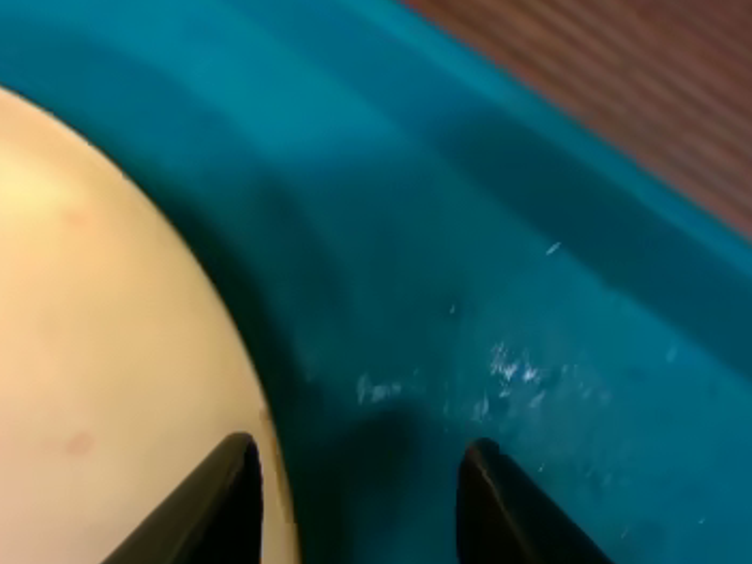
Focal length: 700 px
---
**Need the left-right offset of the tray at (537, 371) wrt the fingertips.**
Right 1.3 inches.

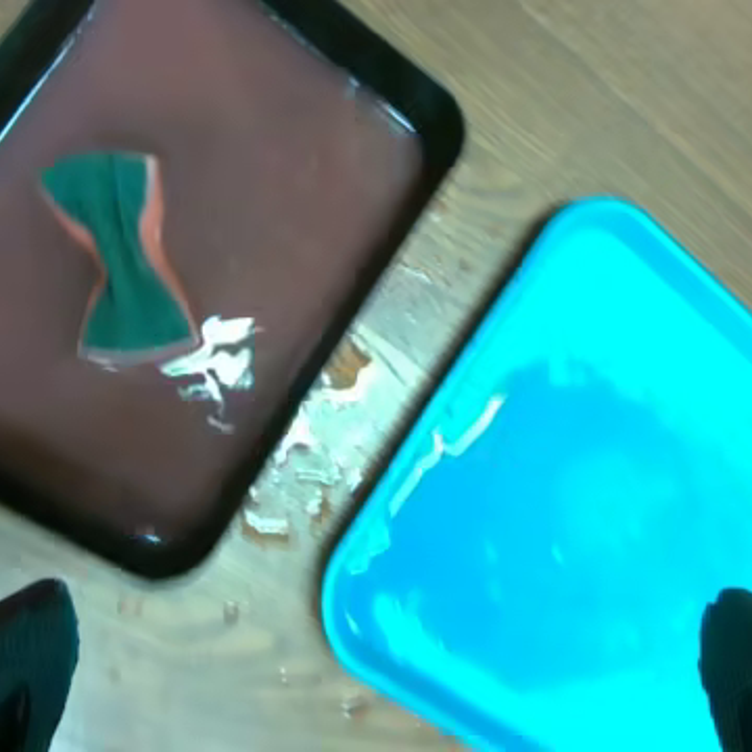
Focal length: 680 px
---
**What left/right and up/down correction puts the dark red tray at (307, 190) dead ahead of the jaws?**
Left 1.6 inches, up 0.2 inches.

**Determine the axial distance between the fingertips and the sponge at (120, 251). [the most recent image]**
8.7 inches.

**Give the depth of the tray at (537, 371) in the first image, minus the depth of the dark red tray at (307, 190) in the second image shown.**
-8.6 inches.

